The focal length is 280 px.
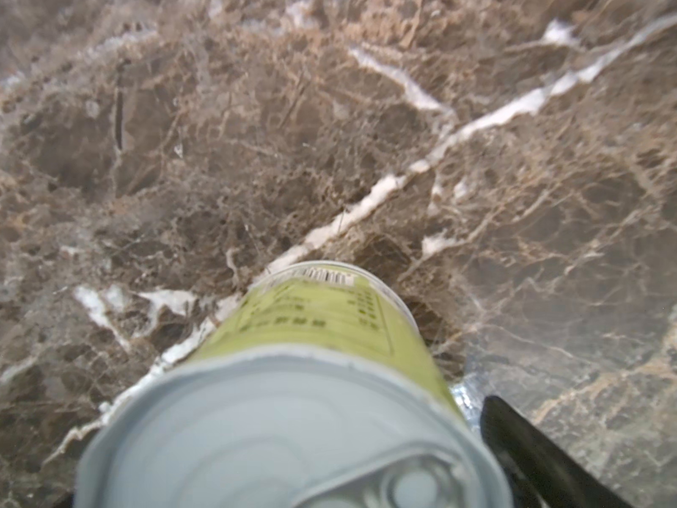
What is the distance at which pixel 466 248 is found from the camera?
0.099 metres

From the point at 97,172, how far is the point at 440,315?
0.423 ft

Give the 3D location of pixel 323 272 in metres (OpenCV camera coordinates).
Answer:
(-0.005, 0.006, 0.096)

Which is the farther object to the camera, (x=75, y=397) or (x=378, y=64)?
(x=75, y=397)

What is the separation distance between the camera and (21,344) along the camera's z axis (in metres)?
0.109

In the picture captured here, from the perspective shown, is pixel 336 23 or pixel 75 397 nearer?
pixel 336 23

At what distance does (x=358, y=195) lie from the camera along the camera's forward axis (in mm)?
97

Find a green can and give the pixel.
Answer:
(322, 325)

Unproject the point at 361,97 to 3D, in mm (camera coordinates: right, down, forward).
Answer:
(8, -48, 92)

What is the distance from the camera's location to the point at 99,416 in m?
0.114

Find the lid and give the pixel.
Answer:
(287, 439)

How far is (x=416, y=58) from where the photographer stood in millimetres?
90

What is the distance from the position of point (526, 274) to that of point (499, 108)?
5.4cm

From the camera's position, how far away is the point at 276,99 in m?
0.093

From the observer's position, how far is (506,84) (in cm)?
9.1

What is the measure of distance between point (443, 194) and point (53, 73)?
134 mm

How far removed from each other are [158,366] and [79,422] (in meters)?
0.041

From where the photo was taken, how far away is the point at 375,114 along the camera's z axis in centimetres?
9.3
